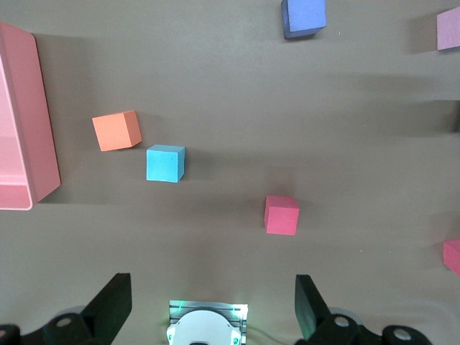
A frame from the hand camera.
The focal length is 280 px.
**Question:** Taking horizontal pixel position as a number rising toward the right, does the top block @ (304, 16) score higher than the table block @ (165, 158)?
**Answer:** Yes.

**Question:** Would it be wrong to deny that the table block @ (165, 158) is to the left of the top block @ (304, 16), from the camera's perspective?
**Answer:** Yes.

